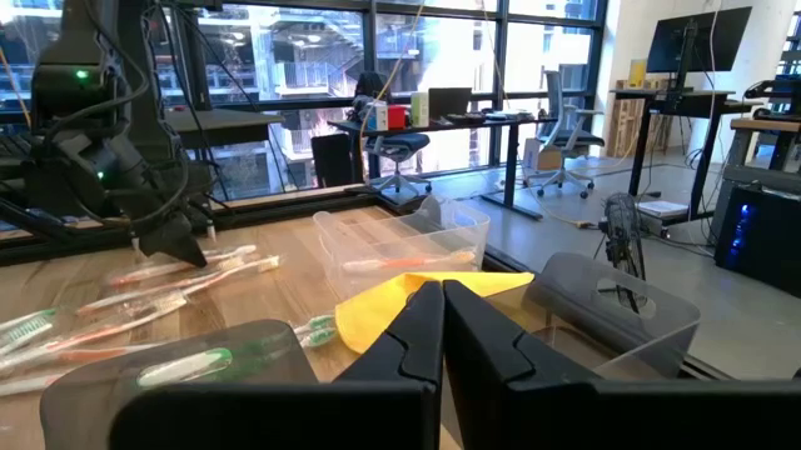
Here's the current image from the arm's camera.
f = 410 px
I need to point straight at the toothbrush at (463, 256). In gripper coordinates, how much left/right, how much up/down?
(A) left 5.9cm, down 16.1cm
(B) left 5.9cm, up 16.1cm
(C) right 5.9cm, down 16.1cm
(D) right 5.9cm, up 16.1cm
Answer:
C
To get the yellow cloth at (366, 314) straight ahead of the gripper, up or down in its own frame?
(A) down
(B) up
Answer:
A
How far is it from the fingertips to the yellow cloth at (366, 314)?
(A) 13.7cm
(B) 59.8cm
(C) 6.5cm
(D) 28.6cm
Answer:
D
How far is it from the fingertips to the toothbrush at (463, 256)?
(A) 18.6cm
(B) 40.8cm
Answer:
B
